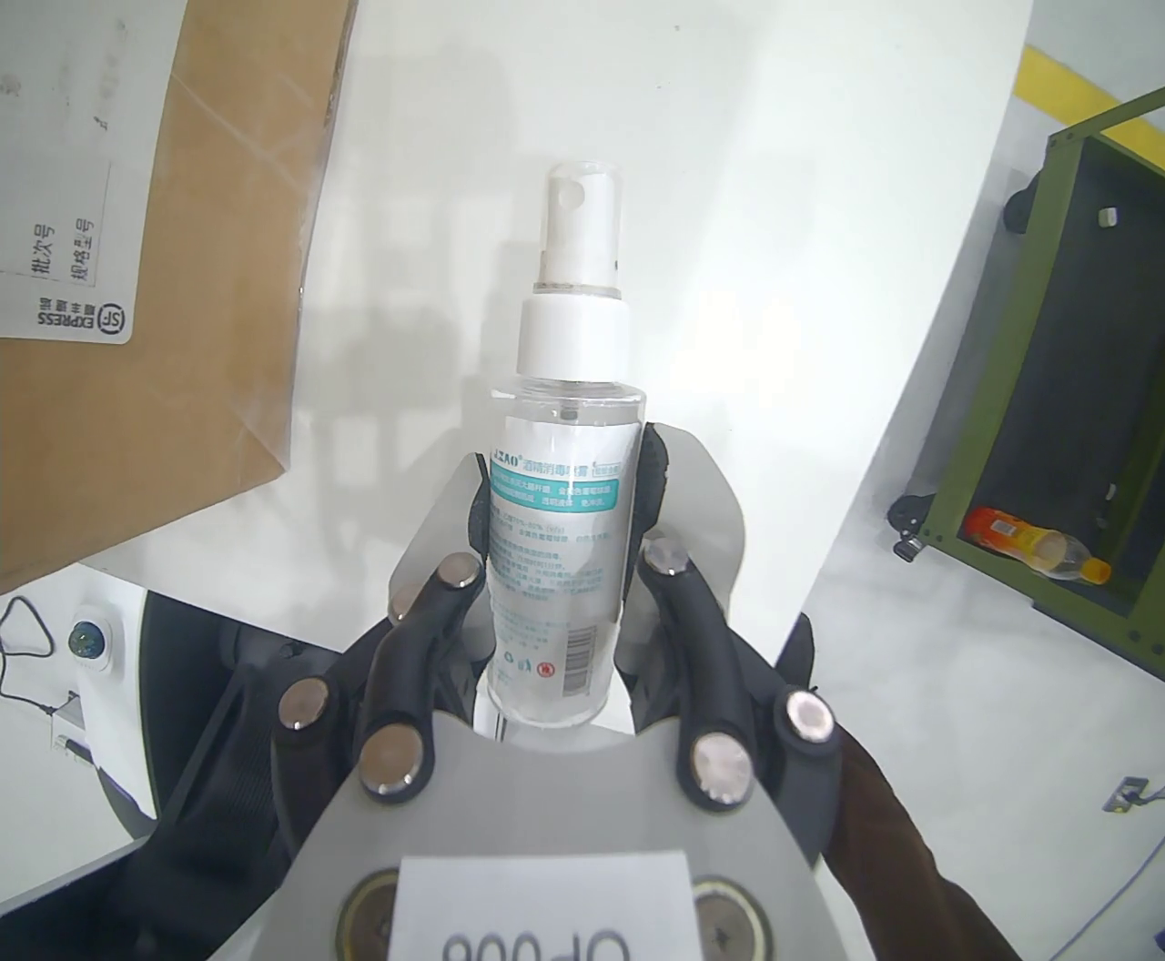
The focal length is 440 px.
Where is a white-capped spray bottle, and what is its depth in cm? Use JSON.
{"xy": [564, 455], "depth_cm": 10.4}
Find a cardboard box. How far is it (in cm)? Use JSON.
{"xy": [115, 441], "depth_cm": 10.3}
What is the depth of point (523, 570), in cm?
11.2
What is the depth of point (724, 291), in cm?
15.7
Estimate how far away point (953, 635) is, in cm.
82.0
